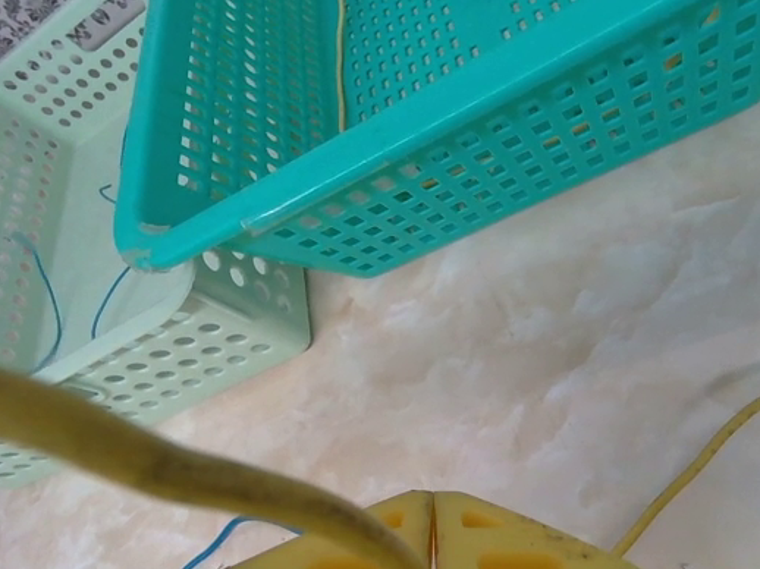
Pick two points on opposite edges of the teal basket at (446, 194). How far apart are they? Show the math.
Real size ≈ 23.6 cm
Edge pixels: (132, 110), (741, 110)
Size in pixels = 741 - 132 = 609 px
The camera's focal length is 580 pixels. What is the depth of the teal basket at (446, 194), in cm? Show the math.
Distance = focal length · real size / size in pixels = 580 · 23.6 / 609 = 22.5 cm
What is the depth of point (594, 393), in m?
0.204
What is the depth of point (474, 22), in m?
0.310
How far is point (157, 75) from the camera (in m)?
0.238
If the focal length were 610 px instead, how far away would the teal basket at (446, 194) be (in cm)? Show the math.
Distance = focal length · real size / size in pixels = 610 · 23.6 / 609 = 23.6 cm
